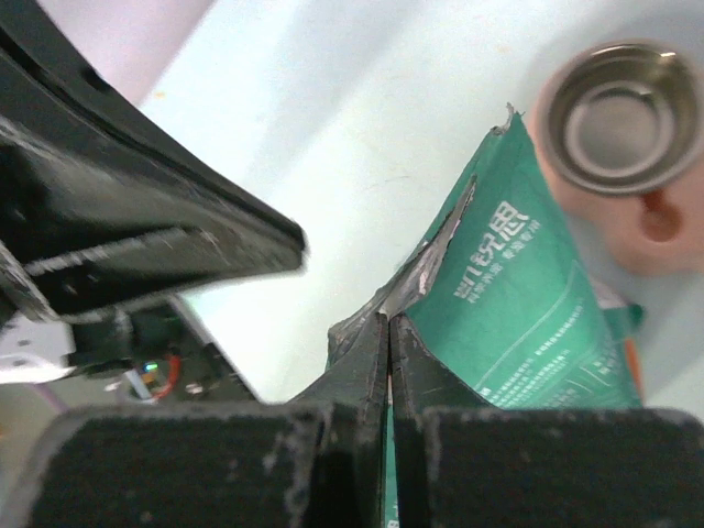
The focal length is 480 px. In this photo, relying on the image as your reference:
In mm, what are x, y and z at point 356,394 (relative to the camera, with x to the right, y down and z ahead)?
(1, 23, 84)

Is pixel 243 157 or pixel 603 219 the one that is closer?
pixel 603 219

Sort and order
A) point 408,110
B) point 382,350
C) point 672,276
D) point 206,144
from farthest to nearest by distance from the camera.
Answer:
point 206,144 > point 408,110 > point 672,276 > point 382,350

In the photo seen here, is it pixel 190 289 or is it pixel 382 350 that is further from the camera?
pixel 190 289

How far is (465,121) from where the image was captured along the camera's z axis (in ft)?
1.598

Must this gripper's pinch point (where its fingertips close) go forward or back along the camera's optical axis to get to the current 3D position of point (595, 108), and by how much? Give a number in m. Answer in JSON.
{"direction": "forward", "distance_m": 0.274}

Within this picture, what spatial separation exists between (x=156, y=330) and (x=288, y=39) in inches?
15.33

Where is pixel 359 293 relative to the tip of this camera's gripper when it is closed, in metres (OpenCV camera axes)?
(-0.003, 0.014, 0.378)

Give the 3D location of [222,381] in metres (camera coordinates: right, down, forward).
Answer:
(-0.156, 0.143, 0.591)

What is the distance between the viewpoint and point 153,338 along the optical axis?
0.584 m

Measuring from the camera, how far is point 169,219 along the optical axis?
0.490ft

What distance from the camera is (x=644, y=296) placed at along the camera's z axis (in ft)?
1.338

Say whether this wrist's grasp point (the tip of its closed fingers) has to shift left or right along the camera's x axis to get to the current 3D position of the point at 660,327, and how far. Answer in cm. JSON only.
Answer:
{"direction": "right", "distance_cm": 26.5}

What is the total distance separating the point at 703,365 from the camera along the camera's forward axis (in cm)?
38.5

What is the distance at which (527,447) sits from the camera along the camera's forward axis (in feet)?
0.104

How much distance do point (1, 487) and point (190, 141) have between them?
602 millimetres

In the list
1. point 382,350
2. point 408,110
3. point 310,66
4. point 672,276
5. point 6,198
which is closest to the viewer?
point 382,350

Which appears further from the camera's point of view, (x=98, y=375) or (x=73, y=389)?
(x=73, y=389)

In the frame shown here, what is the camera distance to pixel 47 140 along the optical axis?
0.408ft

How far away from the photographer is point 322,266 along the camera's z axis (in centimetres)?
54.8

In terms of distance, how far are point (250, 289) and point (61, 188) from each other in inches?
17.86

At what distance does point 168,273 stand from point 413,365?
10.2 centimetres

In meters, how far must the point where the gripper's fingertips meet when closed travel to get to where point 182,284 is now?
0.072

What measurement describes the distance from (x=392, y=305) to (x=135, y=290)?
0.287 feet

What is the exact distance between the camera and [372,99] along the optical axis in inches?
21.00

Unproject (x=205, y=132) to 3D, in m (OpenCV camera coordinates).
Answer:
(-0.189, -0.171, 0.632)

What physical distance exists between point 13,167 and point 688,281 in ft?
1.537
